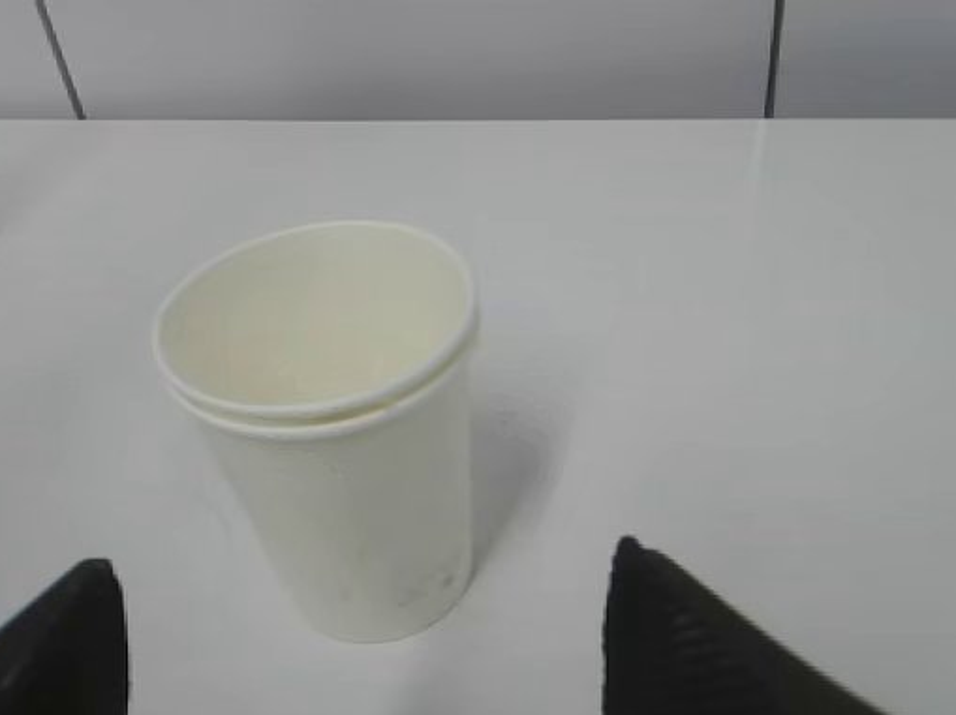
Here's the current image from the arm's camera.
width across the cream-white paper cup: 0.06 meters.
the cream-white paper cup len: 0.10 meters.
